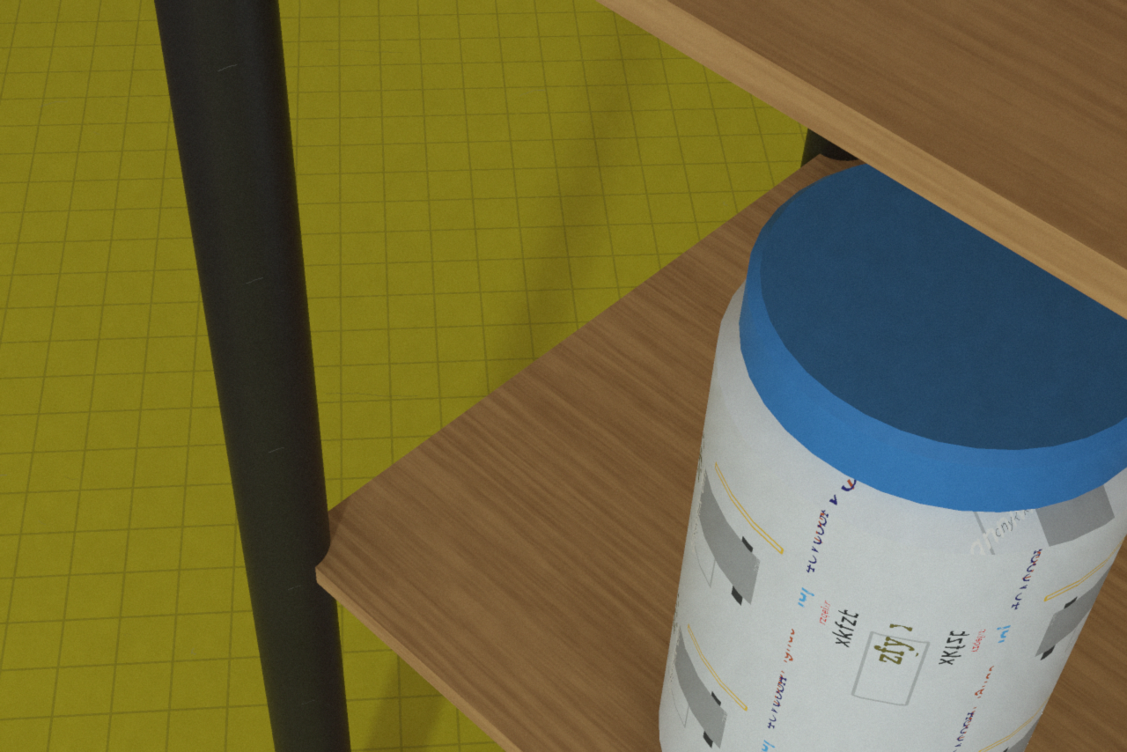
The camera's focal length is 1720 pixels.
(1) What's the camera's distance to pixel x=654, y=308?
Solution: 489 mm
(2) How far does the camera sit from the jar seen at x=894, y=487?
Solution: 272 mm
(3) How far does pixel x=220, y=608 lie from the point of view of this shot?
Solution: 678 mm
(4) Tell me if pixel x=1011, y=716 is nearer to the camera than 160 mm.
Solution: no
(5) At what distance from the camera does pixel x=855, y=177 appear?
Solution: 305 mm
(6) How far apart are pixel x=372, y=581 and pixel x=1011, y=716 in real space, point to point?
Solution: 165 mm
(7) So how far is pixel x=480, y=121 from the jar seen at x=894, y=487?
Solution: 638 mm
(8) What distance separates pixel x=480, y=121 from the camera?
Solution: 886 mm
